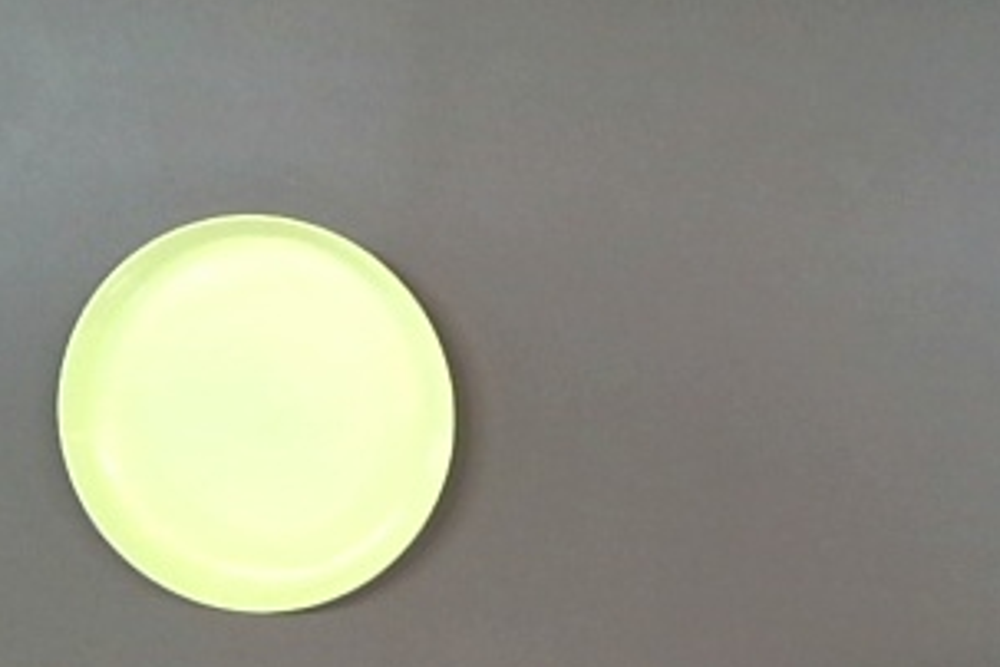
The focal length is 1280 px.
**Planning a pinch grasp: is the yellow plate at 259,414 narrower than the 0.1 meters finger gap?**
no

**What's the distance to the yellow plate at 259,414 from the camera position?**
0.61 meters

